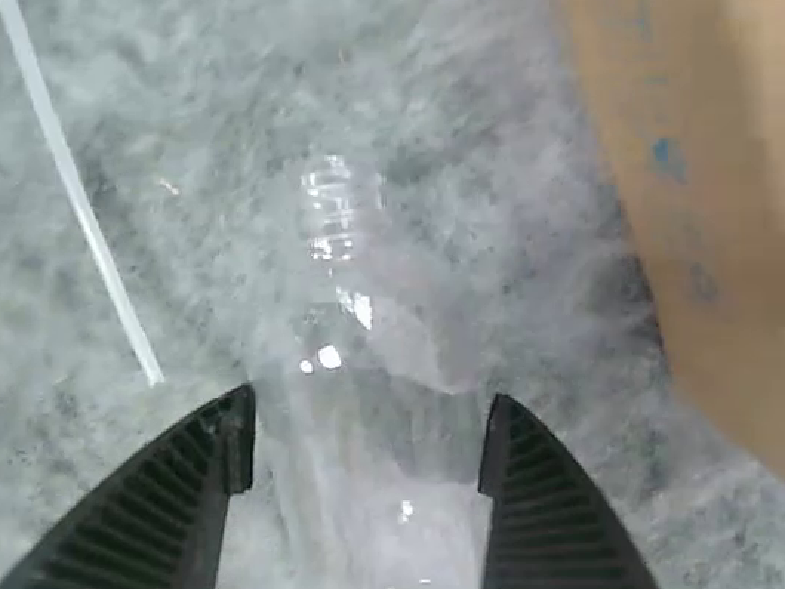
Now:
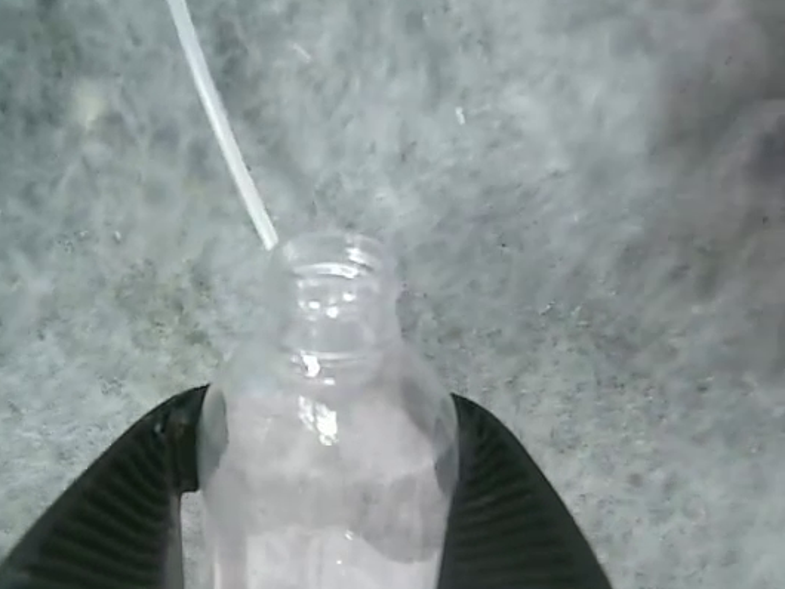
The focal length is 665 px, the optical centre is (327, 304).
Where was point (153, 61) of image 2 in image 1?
[20, 192]
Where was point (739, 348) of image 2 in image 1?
[606, 474]
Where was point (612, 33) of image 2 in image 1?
[456, 181]
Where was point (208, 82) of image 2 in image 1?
[75, 213]
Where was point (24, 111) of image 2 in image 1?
out of view
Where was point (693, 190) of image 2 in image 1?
[544, 323]
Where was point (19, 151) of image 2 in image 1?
out of view
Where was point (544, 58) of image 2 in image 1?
[396, 201]
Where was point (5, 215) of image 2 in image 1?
out of view
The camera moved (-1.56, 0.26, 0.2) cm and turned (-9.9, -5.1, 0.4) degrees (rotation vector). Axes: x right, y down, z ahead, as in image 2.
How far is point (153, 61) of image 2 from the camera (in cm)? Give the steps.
Match in image 1: (20, 192)
Lens distortion: small
Corrected for the turn = (20, 192) rotated by (9.9, 5.1, -0.4) degrees = (76, 78)
Disparity in x = 76 - 153 = -77 px
Pixels from centre = 76 - 327 = -251 px
Depth = (focal length · move right - pixels from centre · move ahead) / disparity = (665 · (-1.56) - (-251) · 0.2) / (-77) = (-1037.4 - (-50.2)) / (-77) = -987.2 / (-77) = 12.8 cm
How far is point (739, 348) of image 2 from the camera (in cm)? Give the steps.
Match in image 1: (606, 474)
Lens distortion: small
Corrected for the turn = (606, 474) rotated by (9.9, 5.1, -0.4) degrees = (670, 358)
Disparity in x = 670 - 739 = -69 px
Pixels from centre = 670 - 327 = 343 px
Depth = (focal length · move right - pixels from centre · move ahead) / disparity = (665 · (-1.56) - 343 · 0.2) / (-69) = (-1037.4 - 68.6) / (-69) = -1106 / (-69) = 16.0 cm
